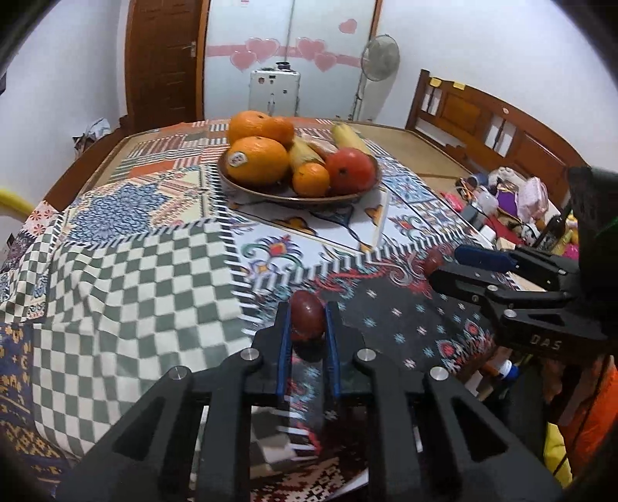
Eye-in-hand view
Input: Report the depth value at the shallow brown bowl seen at (247, 184).
a: 4 inches b: 9 inches c: 17 inches d: 32 inches
Output: b
Input: Is it the small dark-red oval fruit seen at (306, 318) or the small orange seen at (311, 180) that's closer to the camera?
a: the small dark-red oval fruit b: the small orange
Output: a
Input: Camera distance of the surface at (200, 93)?
a: 59 inches b: 20 inches c: 34 inches
Output: a
Input: Judge whether the patchwork tablecloth seen at (126, 270) lies more than 3.7 inches away from the camera.
a: Yes b: No
Output: a
